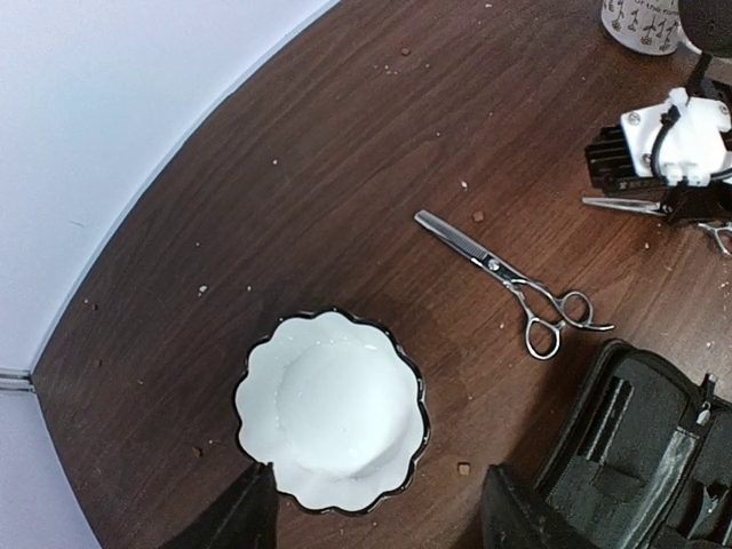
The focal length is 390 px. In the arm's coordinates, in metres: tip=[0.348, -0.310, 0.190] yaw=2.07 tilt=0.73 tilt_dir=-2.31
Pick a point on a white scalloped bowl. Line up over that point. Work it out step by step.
White scalloped bowl: pixel (328, 400)
Spot straight below the gripper: (449, 424)
Offset right in the picture: about -0.088 m
Offset up in the picture: about 0.016 m
Picture right, in the arm's axes = (cos(yaw), sin(yaw)) = (cos(2.07), sin(2.07)) = (-0.479, 0.878)
Picture up, in the arm's axes = (-sin(yaw), cos(yaw)) = (-0.878, -0.479)
Move = offset right * picture right + offset up * picture up = -0.088 * (-0.479, 0.878) + 0.016 * (-0.878, -0.479) = (0.028, -0.085) m
New position = tip + move = (0.348, -0.310) + (0.028, -0.085) = (0.376, -0.395) m
Distance to move = sqrt(0.028^2 + (-0.085)^2) = 0.089 m
Lined up already (within 0.02 m)? 0.089 >= 0.02, so no
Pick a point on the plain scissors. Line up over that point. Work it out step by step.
Plain scissors: pixel (463, 245)
Spot straight below the gripper: (449, 424)
Offset right in the picture: about 0.015 m
Offset up in the picture: about 0.128 m
Picture right, in the arm's axes = (cos(yaw), sin(yaw)) = (cos(2.07), sin(2.07)) = (-0.479, 0.878)
Picture up, in the arm's axes = (-sin(yaw), cos(yaw)) = (-0.878, -0.479)
Move = offset right * picture right + offset up * picture up = 0.015 * (-0.479, 0.878) + 0.128 * (-0.878, -0.479) = (-0.120, -0.048) m
New position = tip + move = (0.348, -0.310) + (-0.120, -0.048) = (0.228, -0.358) m
Distance to move = sqrt((-0.120)^2 + (-0.048)^2) = 0.129 m
Lined up already (within 0.02 m)? 0.129 >= 0.02, so no
